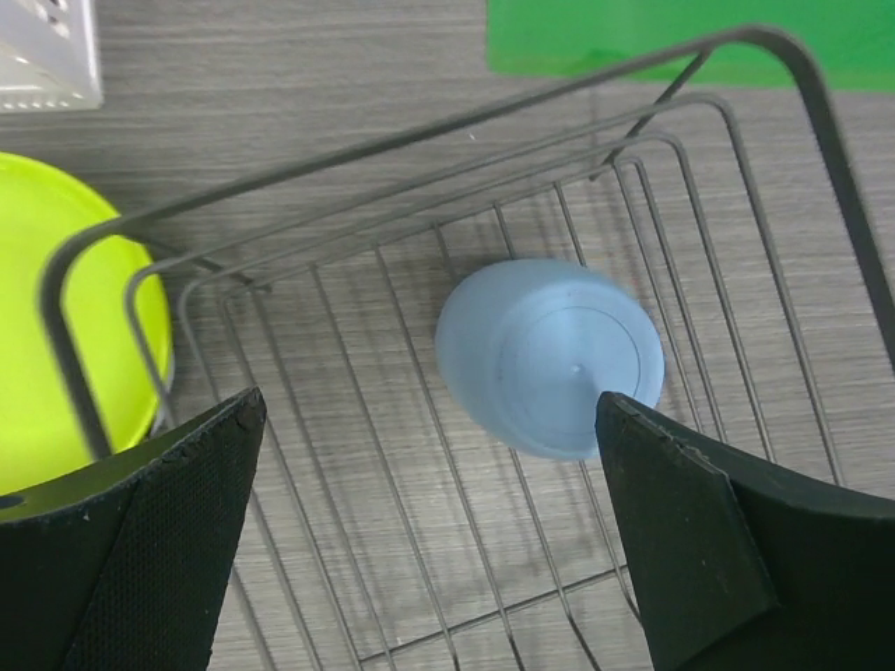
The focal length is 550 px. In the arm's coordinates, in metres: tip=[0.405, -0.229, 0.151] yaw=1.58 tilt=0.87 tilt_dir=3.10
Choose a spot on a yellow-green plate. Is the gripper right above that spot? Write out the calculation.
Yellow-green plate: pixel (48, 206)
Going straight down, the gripper lands at: (424, 373)
Error right in the image ≈ -0.170 m
Error up in the image ≈ 0.079 m
Image right, in the arm's axes = (cos(yaw), sin(yaw)) = (cos(1.58), sin(1.58)) = (-0.009, 1.000)
Image up, in the arm's axes = (-sin(yaw), cos(yaw)) = (-1.000, -0.009)
Move = error right × image right + error up × image up = -0.170 × (-0.009, 1.000) + 0.079 × (-1.000, -0.009) = (-0.077, -0.171) m
Goal = tip + move = (0.405, -0.229) + (-0.077, -0.171) = (0.328, -0.400) m
Distance to move = √((-0.077)² + (-0.171)²) = 0.188 m
Lined up (within 0.02 m)? 0.188 ≥ 0.02, so no
